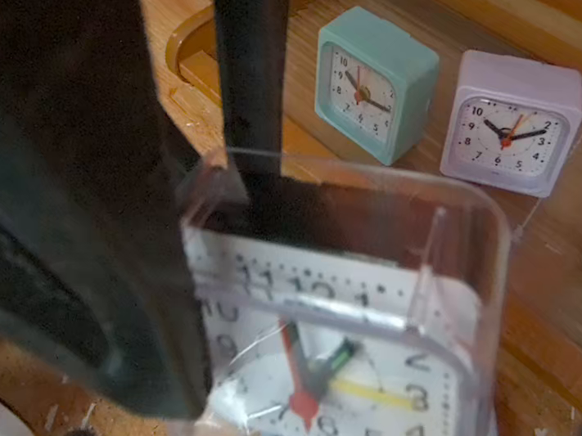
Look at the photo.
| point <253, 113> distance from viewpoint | 11 cm |
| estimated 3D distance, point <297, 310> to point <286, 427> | 3 cm |
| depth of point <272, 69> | 10 cm |
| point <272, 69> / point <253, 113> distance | 1 cm |
